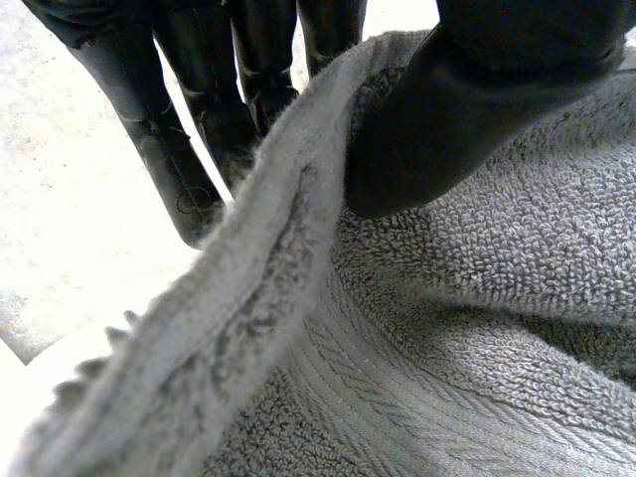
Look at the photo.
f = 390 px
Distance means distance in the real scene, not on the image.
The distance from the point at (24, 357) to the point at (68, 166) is 11.3 inches.
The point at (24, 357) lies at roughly 22.3 inches from the camera.
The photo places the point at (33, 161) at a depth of 20.9 inches.
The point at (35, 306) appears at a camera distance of 22.3 inches.
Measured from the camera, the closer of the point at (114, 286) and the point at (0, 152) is the point at (0, 152).
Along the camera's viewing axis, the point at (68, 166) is 21.6 inches out.
